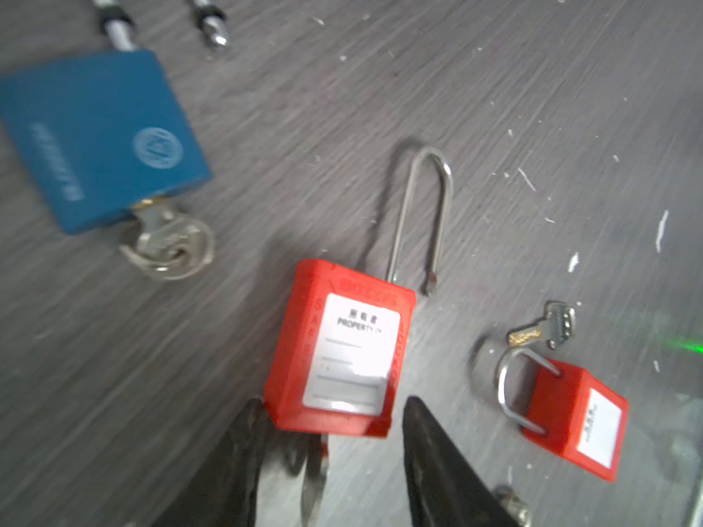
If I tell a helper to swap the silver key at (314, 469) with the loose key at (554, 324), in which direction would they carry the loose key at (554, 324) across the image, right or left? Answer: left
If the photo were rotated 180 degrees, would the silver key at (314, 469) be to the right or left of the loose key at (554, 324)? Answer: right
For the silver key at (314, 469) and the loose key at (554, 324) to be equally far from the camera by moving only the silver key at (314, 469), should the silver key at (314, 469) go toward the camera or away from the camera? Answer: away from the camera
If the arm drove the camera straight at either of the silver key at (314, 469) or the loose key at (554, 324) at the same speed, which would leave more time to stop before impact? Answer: the loose key
